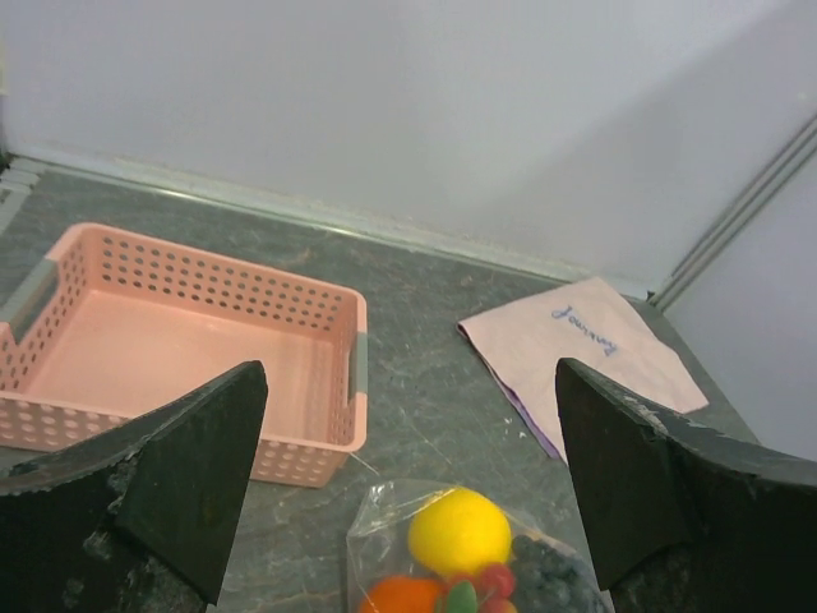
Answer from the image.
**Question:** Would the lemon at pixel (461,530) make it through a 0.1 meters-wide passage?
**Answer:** Yes.

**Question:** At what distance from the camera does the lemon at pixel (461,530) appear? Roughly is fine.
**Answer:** 38 centimeters.

